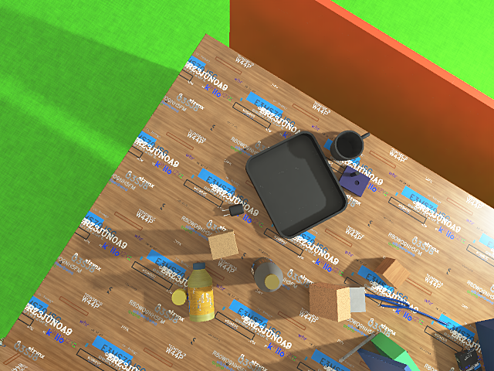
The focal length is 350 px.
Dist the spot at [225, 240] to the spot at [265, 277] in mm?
115

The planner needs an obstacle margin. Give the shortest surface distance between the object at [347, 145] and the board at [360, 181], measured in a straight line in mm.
12

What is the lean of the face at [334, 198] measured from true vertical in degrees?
90

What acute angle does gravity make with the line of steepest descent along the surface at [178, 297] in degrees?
90

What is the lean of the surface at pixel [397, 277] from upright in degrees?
90

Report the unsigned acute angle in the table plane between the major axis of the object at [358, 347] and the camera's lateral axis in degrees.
35

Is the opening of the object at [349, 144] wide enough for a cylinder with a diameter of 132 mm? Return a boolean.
false

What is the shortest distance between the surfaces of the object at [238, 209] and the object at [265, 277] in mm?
120

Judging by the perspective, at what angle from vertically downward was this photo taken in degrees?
6

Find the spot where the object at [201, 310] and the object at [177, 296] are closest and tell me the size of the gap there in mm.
7

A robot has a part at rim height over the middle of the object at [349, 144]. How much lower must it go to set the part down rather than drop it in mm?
56

